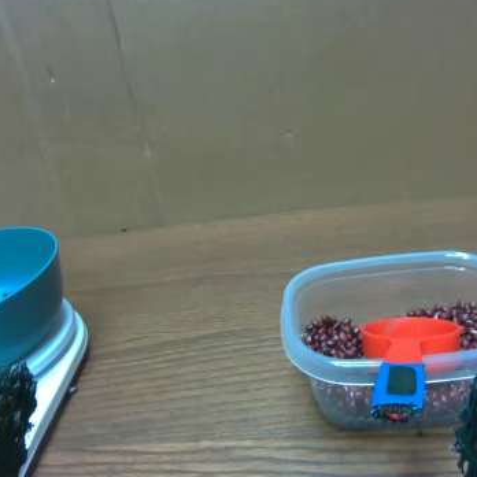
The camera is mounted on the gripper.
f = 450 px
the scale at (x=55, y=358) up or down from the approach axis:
down
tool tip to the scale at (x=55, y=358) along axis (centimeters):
21.3
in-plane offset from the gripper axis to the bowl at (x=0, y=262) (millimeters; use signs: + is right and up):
-252, -140
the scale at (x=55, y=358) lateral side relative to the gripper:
left
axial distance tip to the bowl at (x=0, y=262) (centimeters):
30.8
